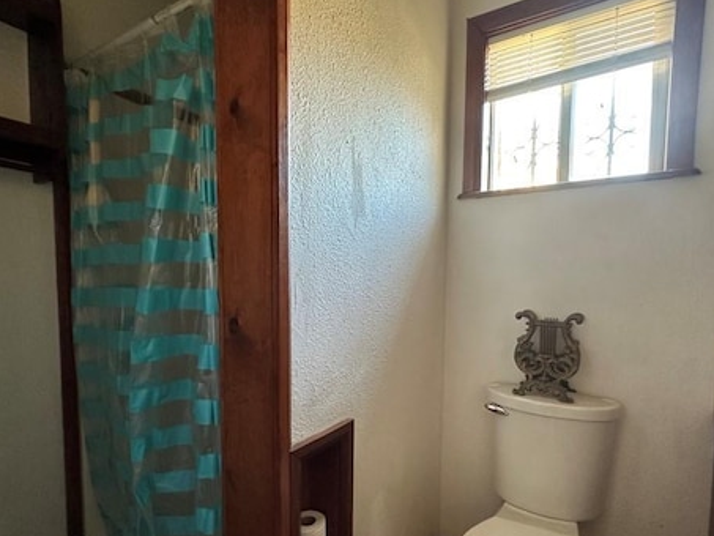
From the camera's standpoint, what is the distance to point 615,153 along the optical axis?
4.52 ft

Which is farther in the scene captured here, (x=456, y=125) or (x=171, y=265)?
(x=456, y=125)

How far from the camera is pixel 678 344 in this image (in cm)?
118

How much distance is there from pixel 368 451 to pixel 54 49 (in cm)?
168

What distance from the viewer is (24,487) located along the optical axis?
1.37 m

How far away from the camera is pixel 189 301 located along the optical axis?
1.05m

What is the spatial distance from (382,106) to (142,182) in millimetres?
750

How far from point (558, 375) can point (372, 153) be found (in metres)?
0.97

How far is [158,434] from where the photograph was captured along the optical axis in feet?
3.59

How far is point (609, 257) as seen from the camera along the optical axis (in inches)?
51.5

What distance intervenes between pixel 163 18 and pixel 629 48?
1464 millimetres

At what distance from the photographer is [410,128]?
138 cm

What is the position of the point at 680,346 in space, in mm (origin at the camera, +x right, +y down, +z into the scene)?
(1037, 254, 1180)

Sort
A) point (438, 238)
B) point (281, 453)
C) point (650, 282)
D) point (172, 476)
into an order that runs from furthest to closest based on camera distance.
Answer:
point (438, 238)
point (650, 282)
point (172, 476)
point (281, 453)

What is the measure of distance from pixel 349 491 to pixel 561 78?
5.28ft

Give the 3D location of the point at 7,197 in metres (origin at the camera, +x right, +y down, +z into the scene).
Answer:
(-1.17, -0.22, 1.41)

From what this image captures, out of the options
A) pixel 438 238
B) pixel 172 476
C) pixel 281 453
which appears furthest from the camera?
pixel 438 238

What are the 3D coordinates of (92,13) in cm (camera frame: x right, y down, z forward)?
(-99, -94, 164)

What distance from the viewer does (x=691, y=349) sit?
1.16 metres

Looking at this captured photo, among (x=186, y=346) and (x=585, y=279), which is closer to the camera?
(x=186, y=346)

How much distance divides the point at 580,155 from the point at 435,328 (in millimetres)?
832

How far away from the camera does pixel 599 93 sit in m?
1.43
